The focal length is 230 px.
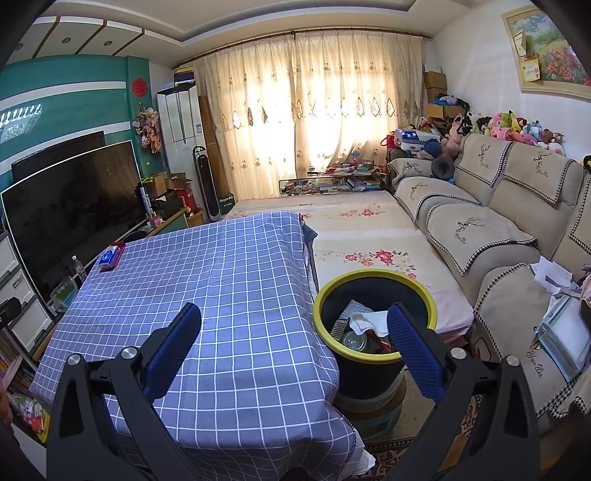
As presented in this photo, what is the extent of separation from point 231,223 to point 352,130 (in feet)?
8.212

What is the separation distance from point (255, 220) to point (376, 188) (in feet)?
7.197

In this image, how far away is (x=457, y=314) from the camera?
31.76 inches

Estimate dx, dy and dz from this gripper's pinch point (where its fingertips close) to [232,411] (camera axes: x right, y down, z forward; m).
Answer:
(-0.071, 0.159, 0.072)

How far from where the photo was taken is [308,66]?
7.171 ft

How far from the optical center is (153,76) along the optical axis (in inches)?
75.66

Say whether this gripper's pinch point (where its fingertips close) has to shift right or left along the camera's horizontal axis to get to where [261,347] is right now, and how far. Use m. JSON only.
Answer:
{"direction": "left", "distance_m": 0.045}

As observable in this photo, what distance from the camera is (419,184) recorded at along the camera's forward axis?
5.199ft

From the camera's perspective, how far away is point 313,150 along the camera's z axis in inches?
107.94

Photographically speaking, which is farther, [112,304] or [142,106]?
[142,106]

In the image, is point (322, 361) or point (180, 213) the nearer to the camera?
point (322, 361)

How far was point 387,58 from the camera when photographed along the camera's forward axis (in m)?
1.956

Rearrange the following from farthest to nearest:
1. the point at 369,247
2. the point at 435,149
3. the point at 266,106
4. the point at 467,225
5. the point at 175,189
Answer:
1. the point at 266,106
2. the point at 175,189
3. the point at 435,149
4. the point at 369,247
5. the point at 467,225

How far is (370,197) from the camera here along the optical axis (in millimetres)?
2274

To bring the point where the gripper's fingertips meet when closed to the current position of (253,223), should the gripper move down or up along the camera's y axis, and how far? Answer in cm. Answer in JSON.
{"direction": "up", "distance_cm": 8.8}

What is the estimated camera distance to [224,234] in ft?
1.948

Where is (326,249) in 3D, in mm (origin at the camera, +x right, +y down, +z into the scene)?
(218, 51, 1476)

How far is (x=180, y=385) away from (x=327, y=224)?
1.669m

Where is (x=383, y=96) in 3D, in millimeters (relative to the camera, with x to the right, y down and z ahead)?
(1123, -1805, 2250)

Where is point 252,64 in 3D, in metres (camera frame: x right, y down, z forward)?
(-0.524, -2.252, 2.212)

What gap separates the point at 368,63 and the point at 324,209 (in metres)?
1.989

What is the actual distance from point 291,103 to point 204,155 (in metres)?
1.245

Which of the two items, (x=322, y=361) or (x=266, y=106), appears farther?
(x=266, y=106)

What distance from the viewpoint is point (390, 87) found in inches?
85.15

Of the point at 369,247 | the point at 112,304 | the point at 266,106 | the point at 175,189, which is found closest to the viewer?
the point at 112,304

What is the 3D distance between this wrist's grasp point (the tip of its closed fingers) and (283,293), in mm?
257

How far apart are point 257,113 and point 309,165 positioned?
96.6cm
